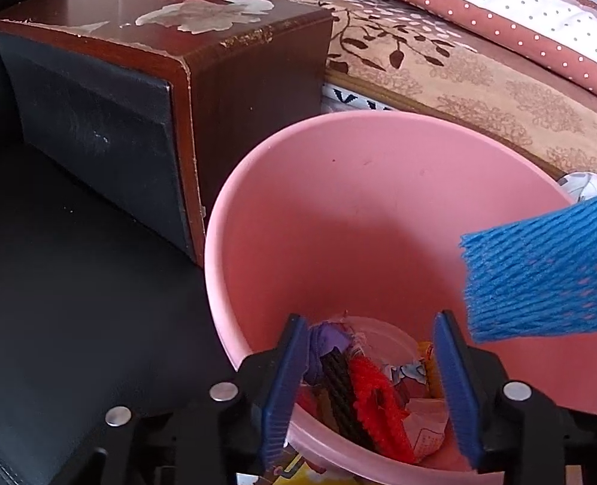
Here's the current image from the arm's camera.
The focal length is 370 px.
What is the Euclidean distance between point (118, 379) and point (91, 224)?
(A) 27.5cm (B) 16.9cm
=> (B) 16.9cm
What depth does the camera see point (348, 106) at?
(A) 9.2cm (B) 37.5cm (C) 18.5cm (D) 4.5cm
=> (B) 37.5cm
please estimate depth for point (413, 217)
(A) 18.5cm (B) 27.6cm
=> (B) 27.6cm
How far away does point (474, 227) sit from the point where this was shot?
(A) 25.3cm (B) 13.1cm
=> (A) 25.3cm
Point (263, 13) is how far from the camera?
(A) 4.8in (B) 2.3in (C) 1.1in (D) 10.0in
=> (D) 10.0in
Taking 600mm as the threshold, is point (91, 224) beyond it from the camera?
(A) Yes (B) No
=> (B) No
